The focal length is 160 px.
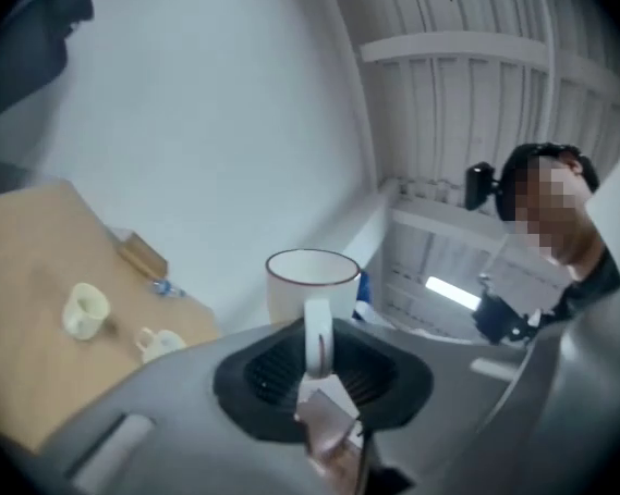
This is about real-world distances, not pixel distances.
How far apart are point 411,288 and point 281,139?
342.1 centimetres

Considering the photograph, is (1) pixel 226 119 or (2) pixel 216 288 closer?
(1) pixel 226 119

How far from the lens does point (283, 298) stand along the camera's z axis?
11.0 cm

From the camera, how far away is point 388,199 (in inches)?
64.71

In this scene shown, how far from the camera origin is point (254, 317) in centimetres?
114.9

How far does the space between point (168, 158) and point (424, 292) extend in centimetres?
384.1

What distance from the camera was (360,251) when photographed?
59.87 inches

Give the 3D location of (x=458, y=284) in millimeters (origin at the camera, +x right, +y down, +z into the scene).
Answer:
(2406, 630, 2111)

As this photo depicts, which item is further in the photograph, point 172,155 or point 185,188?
point 185,188

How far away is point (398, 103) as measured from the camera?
114.0 centimetres

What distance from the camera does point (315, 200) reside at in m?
1.221

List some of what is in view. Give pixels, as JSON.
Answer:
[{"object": "mug", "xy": [312, 282]}]

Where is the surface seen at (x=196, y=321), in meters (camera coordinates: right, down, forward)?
(-0.544, 0.363, 0.665)

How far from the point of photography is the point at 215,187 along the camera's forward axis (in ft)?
2.376

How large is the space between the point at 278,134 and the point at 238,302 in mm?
1119

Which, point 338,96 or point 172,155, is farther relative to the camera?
point 338,96

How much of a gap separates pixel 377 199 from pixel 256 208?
4.146 feet

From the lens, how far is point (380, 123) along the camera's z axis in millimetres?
1265
